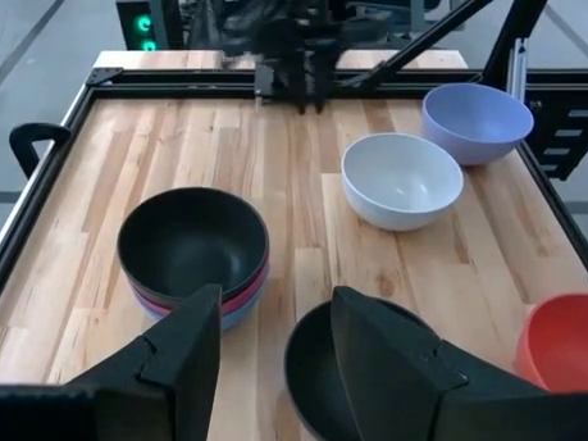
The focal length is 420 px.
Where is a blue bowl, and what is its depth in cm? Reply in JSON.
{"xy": [478, 121], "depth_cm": 65.2}
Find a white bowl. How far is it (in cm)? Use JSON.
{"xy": [401, 172], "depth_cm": 58.9}
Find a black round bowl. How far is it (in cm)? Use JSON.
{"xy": [194, 236], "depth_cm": 49.1}
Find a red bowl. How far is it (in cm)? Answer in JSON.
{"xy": [586, 340], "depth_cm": 41.5}
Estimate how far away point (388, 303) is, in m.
0.422
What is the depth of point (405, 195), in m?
0.579
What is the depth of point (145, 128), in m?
0.725
